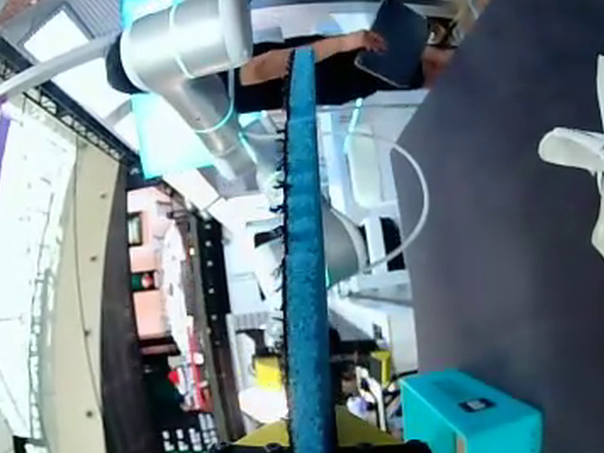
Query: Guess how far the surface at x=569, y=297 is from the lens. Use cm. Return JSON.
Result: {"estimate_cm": 36.3}
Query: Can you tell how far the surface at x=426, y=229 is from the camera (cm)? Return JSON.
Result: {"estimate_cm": 89.6}
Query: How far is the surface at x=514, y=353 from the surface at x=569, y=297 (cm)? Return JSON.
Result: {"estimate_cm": 18.1}
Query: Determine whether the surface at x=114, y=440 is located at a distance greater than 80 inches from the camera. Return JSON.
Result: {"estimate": true}
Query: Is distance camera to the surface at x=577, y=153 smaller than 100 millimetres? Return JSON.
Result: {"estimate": false}
